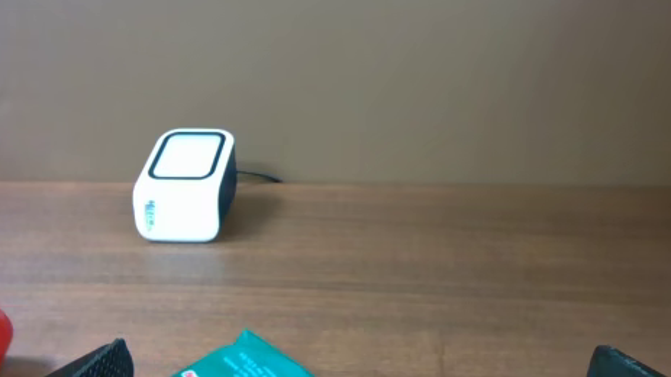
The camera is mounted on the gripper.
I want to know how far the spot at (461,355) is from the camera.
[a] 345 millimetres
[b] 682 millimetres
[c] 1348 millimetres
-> a
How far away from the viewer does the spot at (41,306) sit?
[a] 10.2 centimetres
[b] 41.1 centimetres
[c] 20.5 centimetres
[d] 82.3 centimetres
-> b
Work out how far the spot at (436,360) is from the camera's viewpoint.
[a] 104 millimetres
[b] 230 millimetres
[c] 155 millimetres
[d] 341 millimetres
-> d
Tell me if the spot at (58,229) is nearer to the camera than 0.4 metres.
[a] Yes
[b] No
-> b
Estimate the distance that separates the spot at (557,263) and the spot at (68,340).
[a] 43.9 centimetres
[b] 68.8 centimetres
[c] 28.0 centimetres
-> a
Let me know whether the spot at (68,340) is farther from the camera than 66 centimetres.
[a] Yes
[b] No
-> b
